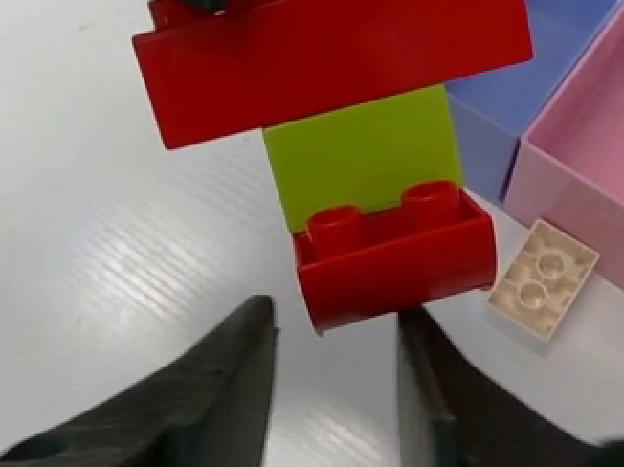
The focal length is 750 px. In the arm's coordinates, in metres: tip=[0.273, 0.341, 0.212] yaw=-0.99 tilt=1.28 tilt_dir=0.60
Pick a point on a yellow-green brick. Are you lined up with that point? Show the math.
Yellow-green brick: at (358, 154)
Where the gripper would land if lowered straight down: (331, 316)
Error right in the picture ≈ 0.007 m
Error up in the picture ≈ 0.020 m
Picture right, in the arm's axes = (cos(yaw), sin(yaw)) = (cos(-0.99), sin(-0.99)) = (0.549, -0.836)
Picture up, in the arm's axes = (-sin(yaw), cos(yaw)) = (0.836, 0.549)
Move = error right · picture right + error up · picture up = 0.007 · (0.549, -0.836) + 0.020 · (0.836, 0.549) = (0.021, 0.005) m
New position = tip + move = (0.273, 0.341) + (0.021, 0.005) = (0.294, 0.346) m
Length of the move = √(0.021² + 0.005²) = 0.022 m
Lined up (within 0.02 m)? 0.022 ≥ 0.02, so no
